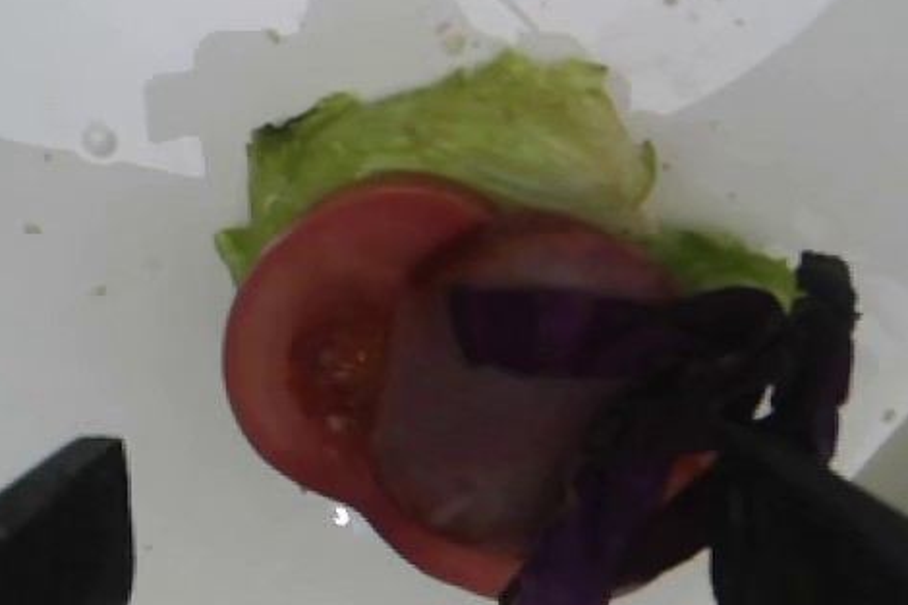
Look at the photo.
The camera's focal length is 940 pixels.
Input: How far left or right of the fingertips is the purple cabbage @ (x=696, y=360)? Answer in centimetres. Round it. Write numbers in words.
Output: Right by four centimetres.
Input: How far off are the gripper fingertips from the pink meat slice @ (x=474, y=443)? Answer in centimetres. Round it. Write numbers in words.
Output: Four centimetres.
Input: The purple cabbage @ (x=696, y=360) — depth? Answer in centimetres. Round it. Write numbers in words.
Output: Fourteen centimetres.
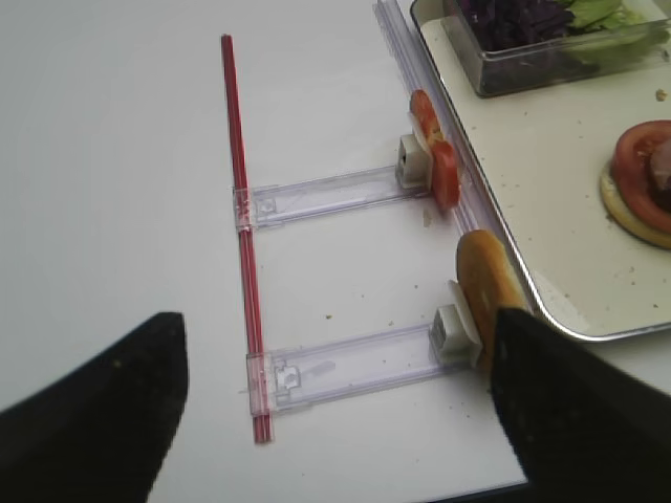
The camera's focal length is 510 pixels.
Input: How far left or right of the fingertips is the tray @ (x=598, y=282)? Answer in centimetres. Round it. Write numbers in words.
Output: Right by eighteen centimetres.
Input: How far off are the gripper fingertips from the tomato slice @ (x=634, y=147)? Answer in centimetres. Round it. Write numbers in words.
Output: Thirty-four centimetres.
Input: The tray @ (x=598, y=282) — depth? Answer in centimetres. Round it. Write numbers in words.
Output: Thirty-five centimetres.
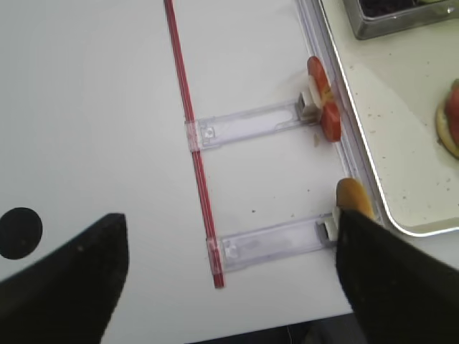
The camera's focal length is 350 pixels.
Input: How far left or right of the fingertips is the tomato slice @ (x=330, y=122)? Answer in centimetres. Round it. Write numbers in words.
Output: Right by ten centimetres.
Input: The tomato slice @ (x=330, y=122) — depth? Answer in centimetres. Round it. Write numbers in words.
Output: Thirty-five centimetres.
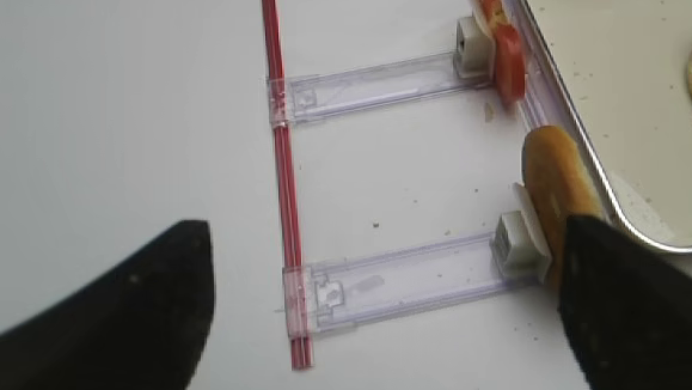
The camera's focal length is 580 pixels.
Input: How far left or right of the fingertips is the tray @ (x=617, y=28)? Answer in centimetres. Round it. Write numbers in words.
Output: Right by seventeen centimetres.
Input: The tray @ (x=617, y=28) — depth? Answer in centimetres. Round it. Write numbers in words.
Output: Forty-two centimetres.
